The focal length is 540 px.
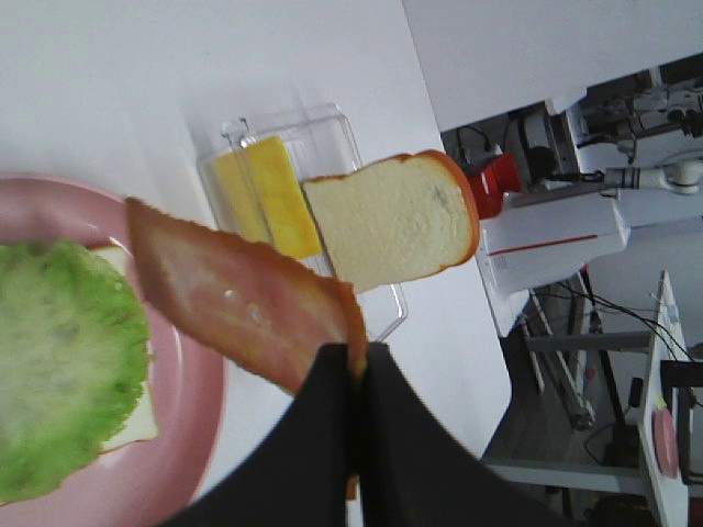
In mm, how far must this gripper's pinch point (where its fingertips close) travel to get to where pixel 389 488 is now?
54

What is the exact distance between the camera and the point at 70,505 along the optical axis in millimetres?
274

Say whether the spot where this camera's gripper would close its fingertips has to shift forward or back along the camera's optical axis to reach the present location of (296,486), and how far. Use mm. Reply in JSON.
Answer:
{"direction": "back", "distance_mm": 54}

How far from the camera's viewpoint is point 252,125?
1.414ft

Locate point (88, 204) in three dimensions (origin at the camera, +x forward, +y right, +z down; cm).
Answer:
(28.7, -13.7, -1.8)

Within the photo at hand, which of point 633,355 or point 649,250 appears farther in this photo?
point 633,355

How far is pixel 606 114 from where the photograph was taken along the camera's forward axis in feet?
10.63

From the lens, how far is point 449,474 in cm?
7.0

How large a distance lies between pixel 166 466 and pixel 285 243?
14.6cm

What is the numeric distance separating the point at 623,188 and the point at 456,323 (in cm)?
101.8

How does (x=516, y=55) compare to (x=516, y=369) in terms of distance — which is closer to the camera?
(x=516, y=55)

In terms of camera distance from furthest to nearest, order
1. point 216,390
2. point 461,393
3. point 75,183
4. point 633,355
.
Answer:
point 633,355 > point 461,393 > point 216,390 > point 75,183

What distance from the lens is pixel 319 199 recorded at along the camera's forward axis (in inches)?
17.91

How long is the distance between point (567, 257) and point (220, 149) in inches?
64.74

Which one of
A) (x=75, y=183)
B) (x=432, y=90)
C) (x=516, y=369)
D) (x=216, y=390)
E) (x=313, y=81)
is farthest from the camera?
(x=516, y=369)

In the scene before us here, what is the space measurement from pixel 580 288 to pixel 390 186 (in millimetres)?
3435

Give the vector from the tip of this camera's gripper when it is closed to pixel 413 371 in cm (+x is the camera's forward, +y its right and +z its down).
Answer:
(44.6, 6.7, 10.7)

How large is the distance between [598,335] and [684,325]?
2.497 feet

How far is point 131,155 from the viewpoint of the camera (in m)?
0.34

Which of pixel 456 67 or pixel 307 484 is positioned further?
pixel 456 67

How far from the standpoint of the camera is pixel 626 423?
3.76 m

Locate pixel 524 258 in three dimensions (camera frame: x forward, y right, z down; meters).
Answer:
(1.892, 0.609, 0.067)

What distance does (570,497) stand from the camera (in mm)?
2700

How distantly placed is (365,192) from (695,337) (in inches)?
140.10

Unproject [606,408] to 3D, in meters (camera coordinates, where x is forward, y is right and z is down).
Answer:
(3.728, 1.753, 1.157)

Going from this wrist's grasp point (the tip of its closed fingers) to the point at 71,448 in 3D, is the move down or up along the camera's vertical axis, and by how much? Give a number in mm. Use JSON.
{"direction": "down", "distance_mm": 67}

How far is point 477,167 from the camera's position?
2.00m
